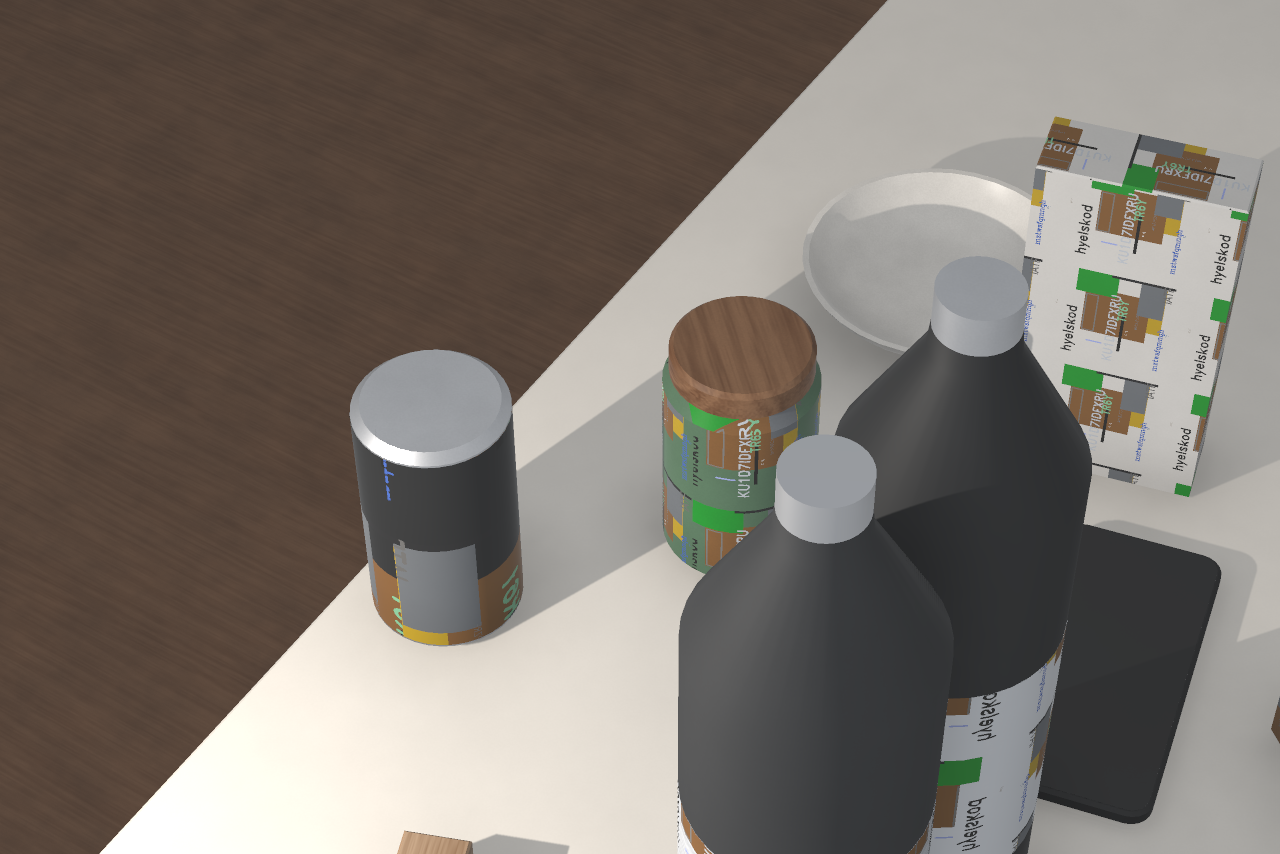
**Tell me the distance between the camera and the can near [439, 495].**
1.072 m

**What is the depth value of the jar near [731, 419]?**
1.097 m

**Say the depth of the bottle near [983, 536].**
0.873 m

